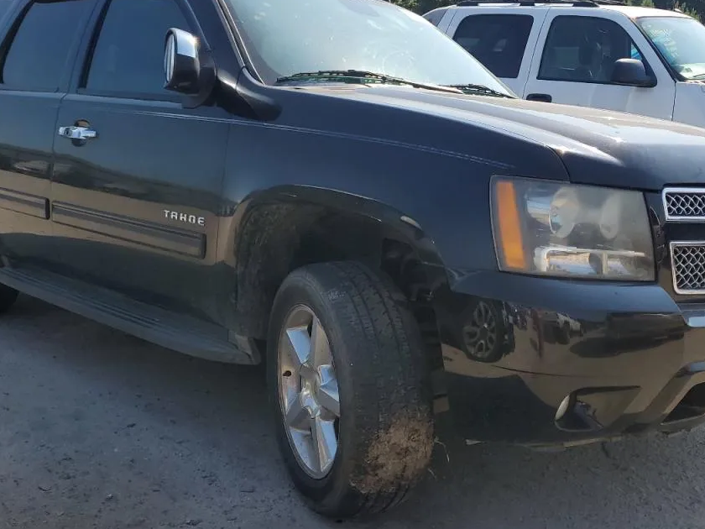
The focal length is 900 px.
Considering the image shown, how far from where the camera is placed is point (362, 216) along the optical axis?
9.54 ft

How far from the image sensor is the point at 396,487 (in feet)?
9.66

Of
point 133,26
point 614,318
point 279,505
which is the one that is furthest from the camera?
point 133,26

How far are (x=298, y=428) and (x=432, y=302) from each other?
77 cm

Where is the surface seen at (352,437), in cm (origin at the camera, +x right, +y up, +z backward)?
(0, -54, -283)

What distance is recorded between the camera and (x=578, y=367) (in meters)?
2.55

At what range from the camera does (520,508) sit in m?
3.24

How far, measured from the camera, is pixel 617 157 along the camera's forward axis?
2.71 metres

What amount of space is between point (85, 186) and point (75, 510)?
153cm

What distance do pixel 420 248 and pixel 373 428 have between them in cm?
58

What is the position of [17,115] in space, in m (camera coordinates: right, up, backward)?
(-1.72, 0.77, -4.56)

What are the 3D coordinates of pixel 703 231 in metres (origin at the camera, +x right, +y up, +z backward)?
(1.08, 0.10, -2.79)

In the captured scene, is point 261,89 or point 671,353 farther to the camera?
point 261,89

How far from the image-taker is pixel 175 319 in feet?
12.1

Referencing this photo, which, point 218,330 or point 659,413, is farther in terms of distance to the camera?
point 218,330

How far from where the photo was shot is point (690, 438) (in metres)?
3.84

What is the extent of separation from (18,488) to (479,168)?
79.4 inches

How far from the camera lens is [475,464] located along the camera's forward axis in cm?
356

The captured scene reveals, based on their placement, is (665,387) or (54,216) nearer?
(665,387)

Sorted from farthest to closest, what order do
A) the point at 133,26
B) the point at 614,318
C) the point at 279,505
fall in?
the point at 133,26
the point at 279,505
the point at 614,318

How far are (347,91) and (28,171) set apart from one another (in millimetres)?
1959

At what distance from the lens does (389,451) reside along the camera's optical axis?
2854 mm

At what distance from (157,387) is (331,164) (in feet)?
5.96
